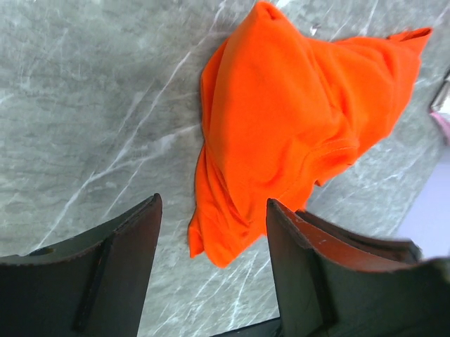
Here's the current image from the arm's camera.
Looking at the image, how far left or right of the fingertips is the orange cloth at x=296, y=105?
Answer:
right 6.0 centimeters
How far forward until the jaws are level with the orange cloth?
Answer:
9.0 centimeters
